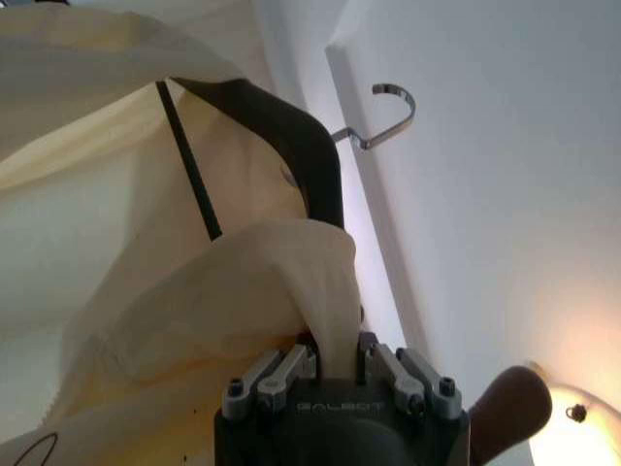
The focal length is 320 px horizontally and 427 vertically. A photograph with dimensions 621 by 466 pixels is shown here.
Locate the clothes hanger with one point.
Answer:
(291, 136)

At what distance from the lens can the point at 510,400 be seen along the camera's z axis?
0.544m

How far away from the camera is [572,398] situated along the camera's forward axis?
104.7 centimetres

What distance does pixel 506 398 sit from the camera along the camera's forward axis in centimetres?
54.9
